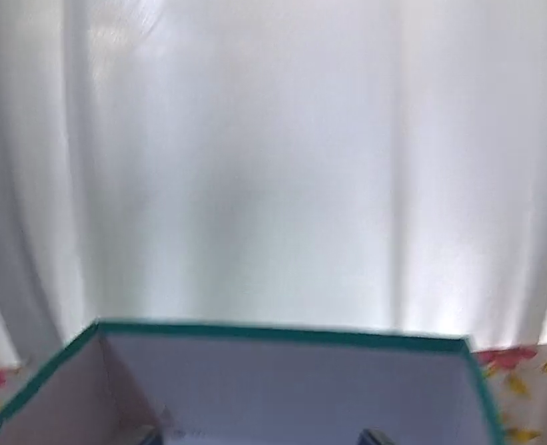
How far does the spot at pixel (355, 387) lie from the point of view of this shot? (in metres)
Approximately 0.341 m

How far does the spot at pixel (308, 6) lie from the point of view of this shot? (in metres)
Approximately 0.398 m

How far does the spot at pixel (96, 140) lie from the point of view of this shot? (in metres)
Approximately 0.417 m

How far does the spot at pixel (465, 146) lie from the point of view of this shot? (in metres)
Approximately 0.428 m

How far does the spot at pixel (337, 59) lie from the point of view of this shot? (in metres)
Approximately 0.413 m

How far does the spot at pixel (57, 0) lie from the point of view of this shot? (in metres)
Approximately 0.374 m

